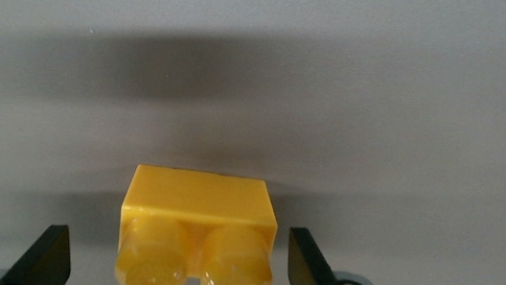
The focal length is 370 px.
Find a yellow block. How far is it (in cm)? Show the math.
Position in the image: (202, 225)
Opposite edges: (120, 229), (271, 247)
Apparent size = √((271 - 120)² + (247 - 229)²) = 152 px
Actual size ≈ 6.0 cm
Depth = focal length × actual size / apparent size = 370 × 6.0 / 152 = 14.6 cm
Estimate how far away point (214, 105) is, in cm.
16.8
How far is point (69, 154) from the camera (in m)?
0.174
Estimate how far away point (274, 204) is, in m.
0.182
